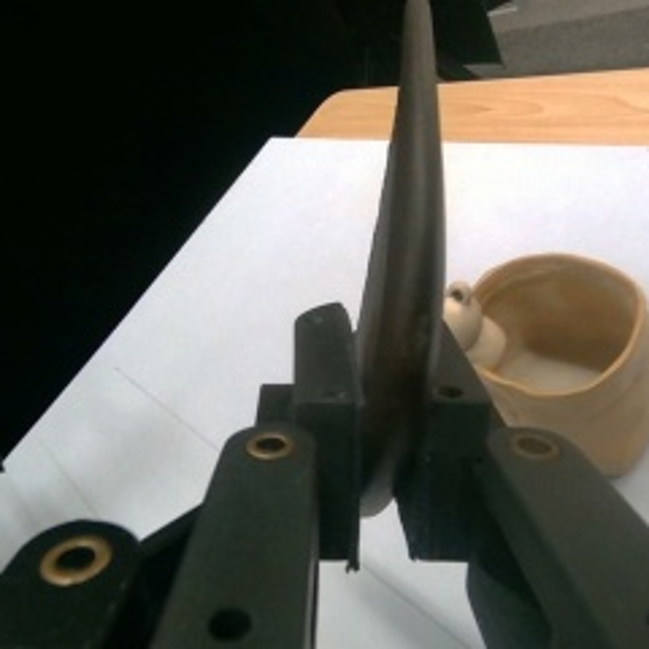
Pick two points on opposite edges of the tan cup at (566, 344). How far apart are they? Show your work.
Real size ≈ 9.8 cm
Edge pixels: (518, 261), (635, 462)
Size in the image = √((635 - 518)² + (462 - 261)²) = 233 px
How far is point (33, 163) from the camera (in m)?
1.01
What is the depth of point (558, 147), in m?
0.40
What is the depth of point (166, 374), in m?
0.49
